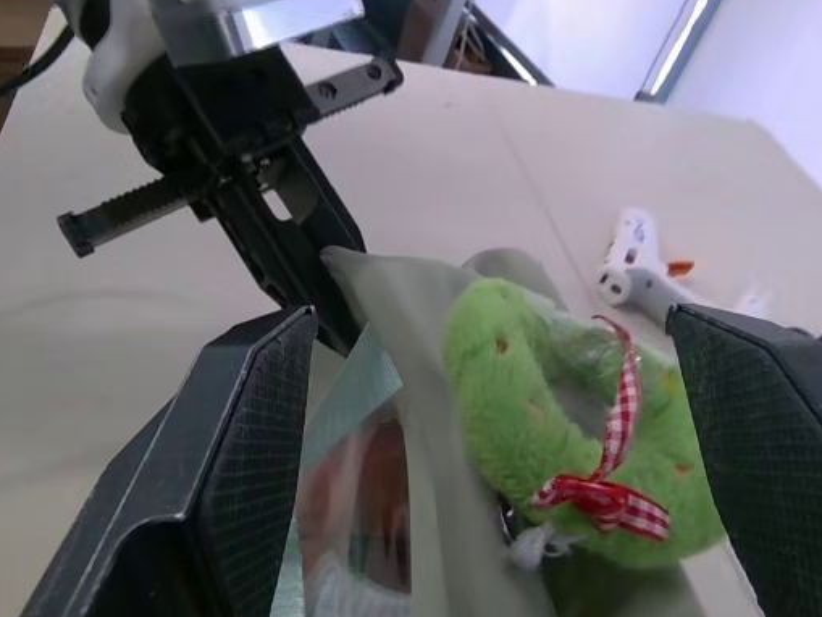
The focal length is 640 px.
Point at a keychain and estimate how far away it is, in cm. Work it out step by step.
Location: (566, 441)
Edges: (542, 296), (615, 564)
Size in the image = sqrt((615 - 542)^2 + (564 - 296)^2) = 278 px
Real size: about 6.3 cm
Depth = focal length * real size / size in the image = 640 * 6.3 / 278 = 14.5 cm
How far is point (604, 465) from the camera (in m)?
0.132
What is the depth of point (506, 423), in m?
0.132
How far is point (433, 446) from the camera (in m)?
0.140
